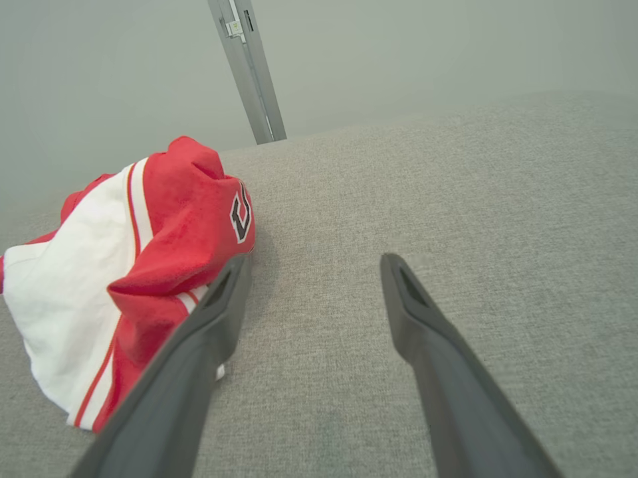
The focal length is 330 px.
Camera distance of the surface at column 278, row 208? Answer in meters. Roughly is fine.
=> Approx. 0.28 m.
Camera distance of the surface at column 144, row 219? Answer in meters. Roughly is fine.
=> Approx. 0.17 m.
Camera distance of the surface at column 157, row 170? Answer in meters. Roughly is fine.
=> Approx. 0.17 m.
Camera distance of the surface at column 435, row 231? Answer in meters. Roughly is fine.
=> Approx. 0.23 m.
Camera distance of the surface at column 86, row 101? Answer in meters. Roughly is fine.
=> Approx. 0.64 m.
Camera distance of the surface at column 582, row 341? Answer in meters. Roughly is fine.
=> Approx. 0.16 m.
